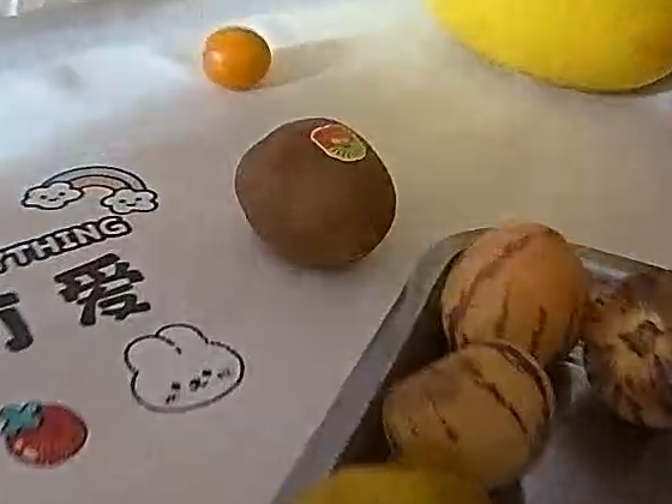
**Question:** Looking at the picture, what's the actual width of the kiwi at pixel (316, 198) in inches?
**Answer:** ~2.1 in.

**Question:** So which is further, the kiwi at pixel (316, 198) or the bowl?
**Answer:** The bowl.

**Question:** The orange at pixel (237, 57) is how far from the camera in inches?
**Answer:** ~17.4 in.

